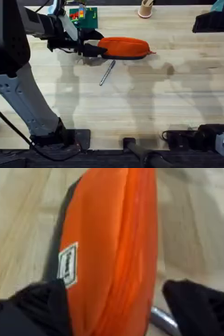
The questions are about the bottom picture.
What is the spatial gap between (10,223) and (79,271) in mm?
125

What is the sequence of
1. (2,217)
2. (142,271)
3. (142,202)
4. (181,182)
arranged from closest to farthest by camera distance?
1. (142,271)
2. (142,202)
3. (2,217)
4. (181,182)

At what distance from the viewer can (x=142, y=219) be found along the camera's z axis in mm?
228

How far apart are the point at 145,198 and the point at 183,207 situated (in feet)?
0.65

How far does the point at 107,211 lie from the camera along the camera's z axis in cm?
22.8

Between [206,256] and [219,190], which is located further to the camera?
[219,190]

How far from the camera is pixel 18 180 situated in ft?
1.19

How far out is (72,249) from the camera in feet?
0.76

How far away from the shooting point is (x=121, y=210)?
221 millimetres

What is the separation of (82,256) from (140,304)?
0.173 feet

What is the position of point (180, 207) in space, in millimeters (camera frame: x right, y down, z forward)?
(81, -54, 429)

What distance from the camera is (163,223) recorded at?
0.39m

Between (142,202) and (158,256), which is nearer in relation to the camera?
(142,202)

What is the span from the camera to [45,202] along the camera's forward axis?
0.35 m

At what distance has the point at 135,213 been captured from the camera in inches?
8.58

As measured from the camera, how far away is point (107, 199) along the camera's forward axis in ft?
0.77

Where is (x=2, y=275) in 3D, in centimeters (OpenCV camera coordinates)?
(-9.2, 2.0, 26.2)

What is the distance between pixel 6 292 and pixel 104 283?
0.10 metres

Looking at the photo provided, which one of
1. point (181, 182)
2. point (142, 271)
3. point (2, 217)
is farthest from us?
point (181, 182)

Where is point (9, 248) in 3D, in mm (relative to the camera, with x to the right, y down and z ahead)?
(-93, -3, 286)

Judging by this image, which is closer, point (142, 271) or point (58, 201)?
point (142, 271)

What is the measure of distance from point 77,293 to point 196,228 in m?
0.23

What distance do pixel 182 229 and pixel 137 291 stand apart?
0.737 feet
